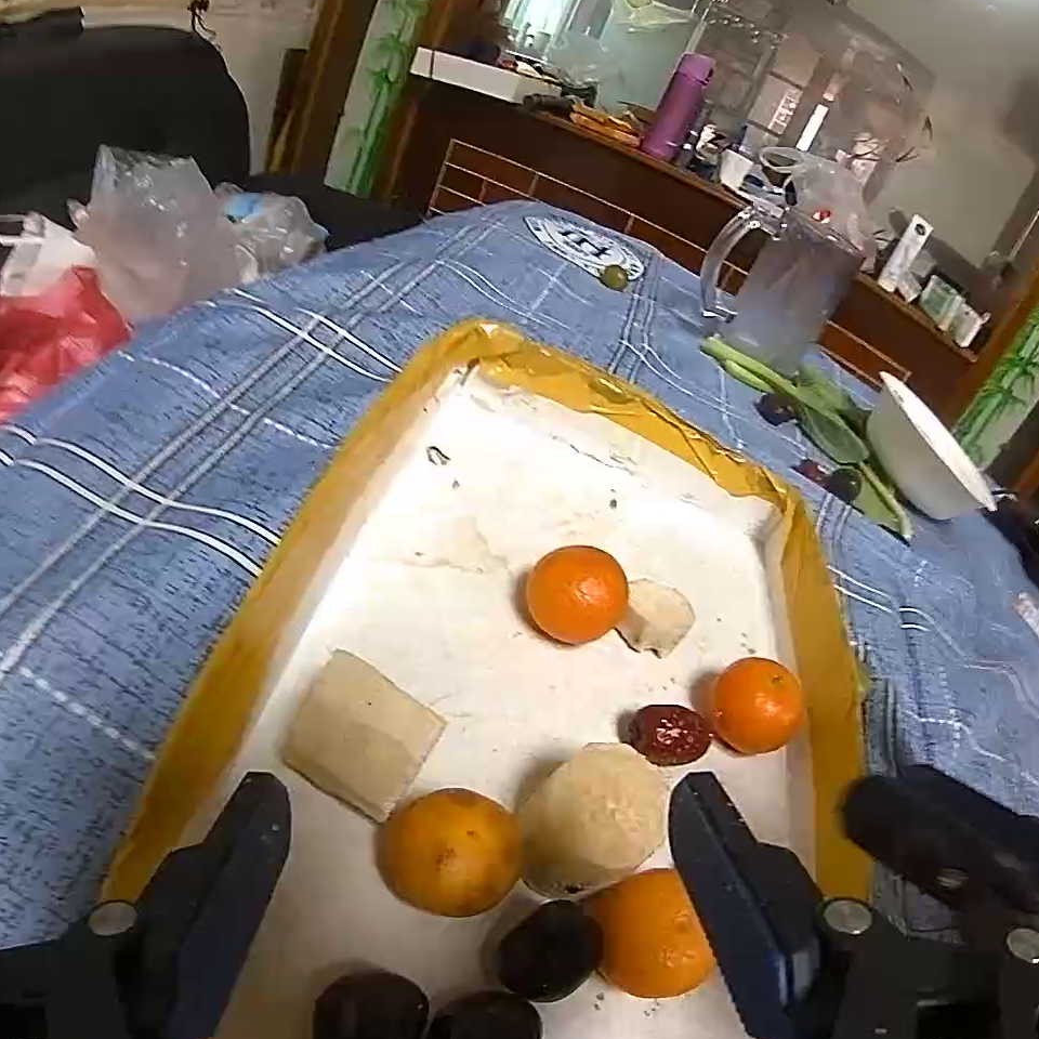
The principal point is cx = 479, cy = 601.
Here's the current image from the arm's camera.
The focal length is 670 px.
Q1. xyz of the pale cut chunk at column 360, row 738 relative to the camera, in mm, axes x forward, y left, z up.
A1. (155, 28, -32)

